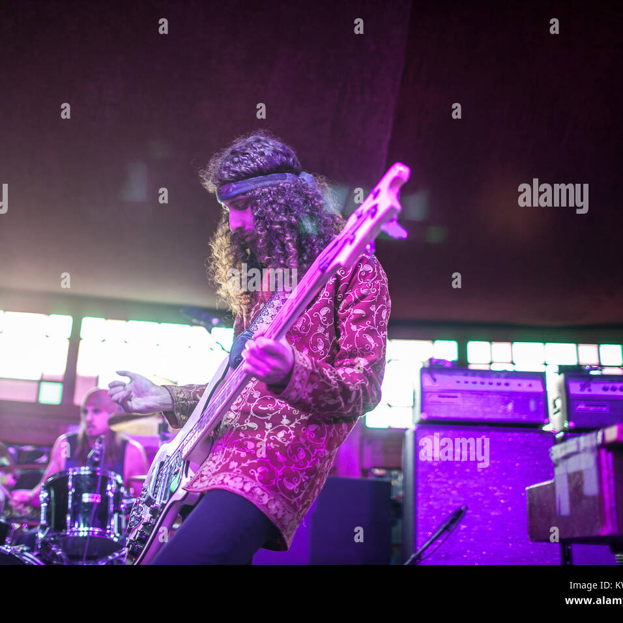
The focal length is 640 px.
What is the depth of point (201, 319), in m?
5.273
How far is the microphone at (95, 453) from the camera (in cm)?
524.2
